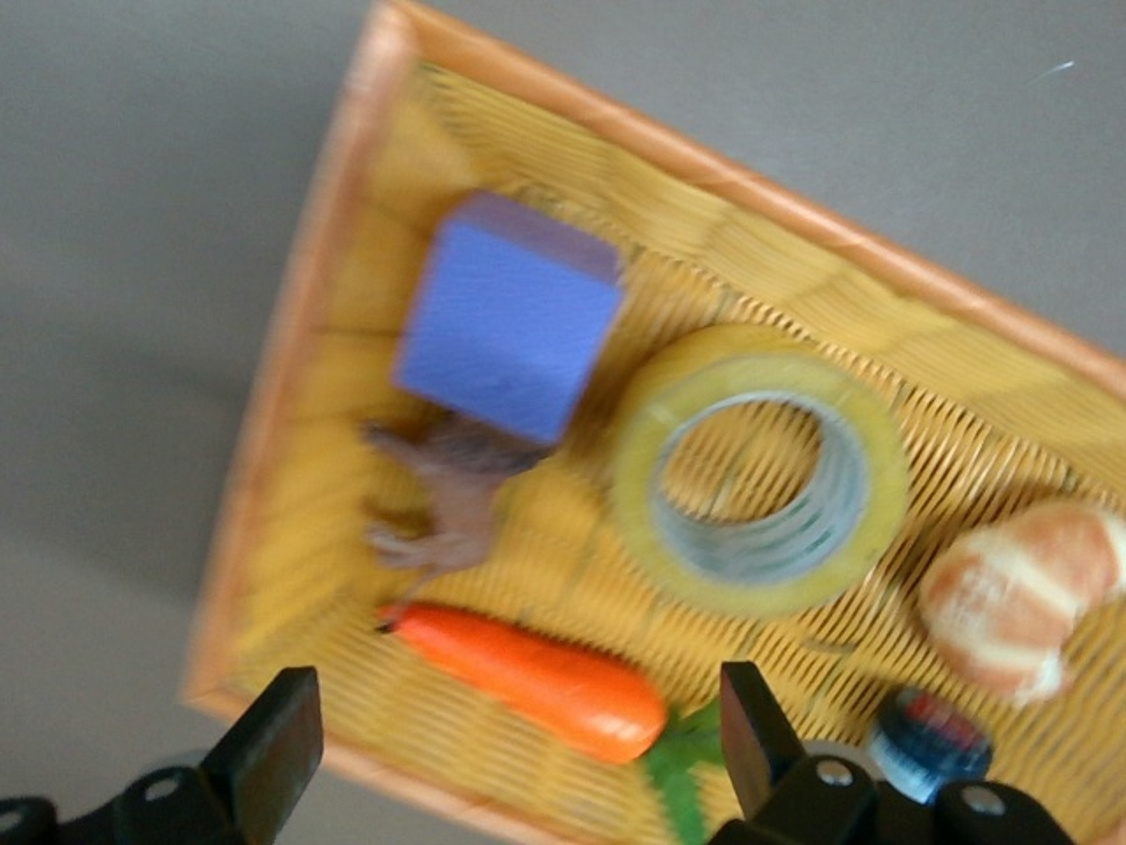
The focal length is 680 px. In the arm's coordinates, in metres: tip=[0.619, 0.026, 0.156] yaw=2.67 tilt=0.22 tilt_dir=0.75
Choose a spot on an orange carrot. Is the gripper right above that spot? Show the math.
Orange carrot: pixel (581, 694)
Spot straight below the gripper: (564, 454)
Error right in the picture ≈ 0.008 m
Error up in the picture ≈ -0.109 m
Picture right, in the arm's axes = (cos(yaw), sin(yaw)) = (cos(2.67), sin(2.67)) = (-0.891, 0.454)
Picture up, in the arm's axes = (-sin(yaw), cos(yaw)) = (-0.454, -0.891)
Move = error right × picture right + error up × picture up = 0.008 × (-0.891, 0.454) + (-0.109) × (-0.454, -0.891) = (0.042, 0.101) m
Goal = tip + move = (0.619, 0.026) + (0.042, 0.101) = (0.661, 0.127) m
Distance to move = √(0.042² + 0.101²) = 0.109 m
Lined up (within 0.02 m)? 0.109 ≥ 0.02, so no
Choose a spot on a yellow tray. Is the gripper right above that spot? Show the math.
Yellow tray: pixel (1007, 405)
Spot straight below the gripper: (564, 454)
Error right in the picture ≈ 0.173 m
Error up in the picture ≈ 0.031 m
Picture right, in the arm's axes = (cos(yaw), sin(yaw)) = (cos(2.67), sin(2.67)) = (-0.891, 0.454)
Picture up, in the arm's axes = (-sin(yaw), cos(yaw)) = (-0.454, -0.891)
Move = error right × picture right + error up × picture up = 0.173 × (-0.891, 0.454) + 0.031 × (-0.454, -0.891) = (-0.168, 0.051) m
Goal = tip + move = (0.619, 0.026) + (-0.168, 0.051) = (0.451, 0.077) m
Distance to move = √((-0.168)² + 0.051²) = 0.176 m
Lined up (within 0.02 m)? 0.176 ≥ 0.02, so no
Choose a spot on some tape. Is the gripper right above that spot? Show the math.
Tape: pixel (780, 564)
Spot straight below the gripper: (564, 454)
Error right in the picture ≈ 0.090 m
Error up in the picture ≈ -0.033 m
Picture right, in the arm's axes = (cos(yaw), sin(yaw)) = (cos(2.67), sin(2.67)) = (-0.891, 0.454)
Picture up, in the arm's axes = (-sin(yaw), cos(yaw)) = (-0.454, -0.891)
Move = error right × picture right + error up × picture up = 0.090 × (-0.891, 0.454) + (-0.033) × (-0.454, -0.891) = (-0.065, 0.070) m
Goal = tip + move = (0.619, 0.026) + (-0.065, 0.070) = (0.554, 0.096) m
Distance to move = √((-0.065)² + 0.070²) = 0.096 m
Lined up (within 0.02 m)? 0.096 ≥ 0.02, so no
